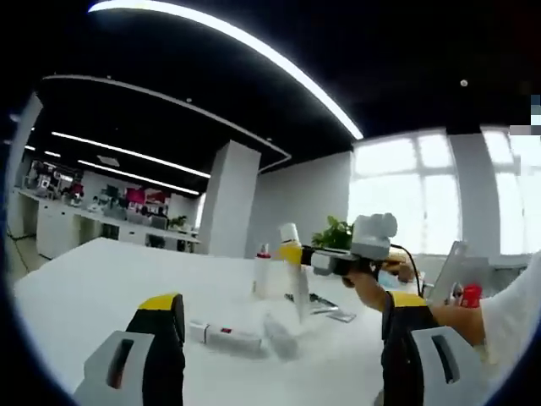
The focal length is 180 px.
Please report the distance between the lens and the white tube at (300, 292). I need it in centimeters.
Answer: 31.2 cm
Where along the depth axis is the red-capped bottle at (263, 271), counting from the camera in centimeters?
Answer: 51.1 cm
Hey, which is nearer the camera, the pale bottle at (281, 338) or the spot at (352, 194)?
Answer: the pale bottle at (281, 338)
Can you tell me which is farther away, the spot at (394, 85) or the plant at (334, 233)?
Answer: the spot at (394, 85)
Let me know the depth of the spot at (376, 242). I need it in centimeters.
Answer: 24.3 cm
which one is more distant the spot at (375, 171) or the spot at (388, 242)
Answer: the spot at (375, 171)
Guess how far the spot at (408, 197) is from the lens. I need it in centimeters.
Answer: 192.4 cm
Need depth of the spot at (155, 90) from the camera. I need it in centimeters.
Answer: 165.6 cm
